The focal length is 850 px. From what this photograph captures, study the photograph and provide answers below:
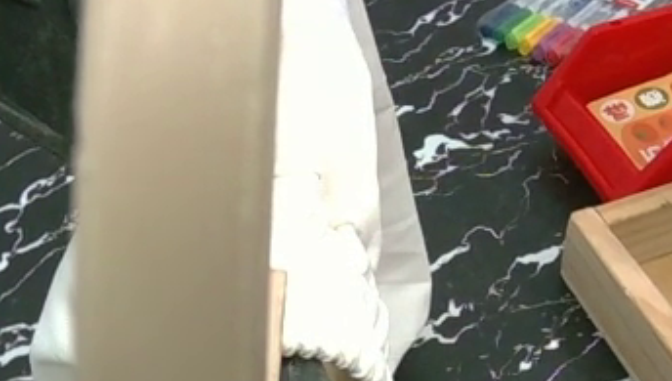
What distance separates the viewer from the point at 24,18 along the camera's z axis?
16.4 cm

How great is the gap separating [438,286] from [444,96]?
0.625ft

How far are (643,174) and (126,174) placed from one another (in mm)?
510

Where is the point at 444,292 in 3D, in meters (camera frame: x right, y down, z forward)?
(0.067, 0.064, 0.526)

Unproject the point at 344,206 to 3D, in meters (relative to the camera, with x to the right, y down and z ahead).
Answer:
(0.001, 0.003, 0.154)

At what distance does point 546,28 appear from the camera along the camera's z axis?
0.698 meters

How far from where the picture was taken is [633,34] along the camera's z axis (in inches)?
22.86

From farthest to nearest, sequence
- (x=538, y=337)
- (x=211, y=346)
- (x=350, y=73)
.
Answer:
(x=538, y=337) > (x=350, y=73) > (x=211, y=346)

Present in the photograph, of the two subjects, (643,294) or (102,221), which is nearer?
(102,221)

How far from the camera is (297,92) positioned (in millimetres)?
161

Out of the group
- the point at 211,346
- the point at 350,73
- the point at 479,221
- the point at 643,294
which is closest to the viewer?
the point at 211,346

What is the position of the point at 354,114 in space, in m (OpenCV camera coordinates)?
(0.003, -0.015, 0.167)

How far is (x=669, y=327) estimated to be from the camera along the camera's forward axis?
0.429 metres

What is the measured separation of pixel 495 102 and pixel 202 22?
62.7 cm

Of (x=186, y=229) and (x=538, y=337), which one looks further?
(x=538, y=337)

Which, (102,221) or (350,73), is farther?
(350,73)

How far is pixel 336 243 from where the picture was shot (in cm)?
14.6

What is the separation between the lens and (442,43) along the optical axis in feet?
2.352

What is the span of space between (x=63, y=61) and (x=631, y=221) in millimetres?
395

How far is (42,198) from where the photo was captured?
62.9 centimetres

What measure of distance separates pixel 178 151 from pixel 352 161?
0.121 m

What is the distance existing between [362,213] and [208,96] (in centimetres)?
11.6

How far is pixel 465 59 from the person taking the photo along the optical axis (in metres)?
0.695
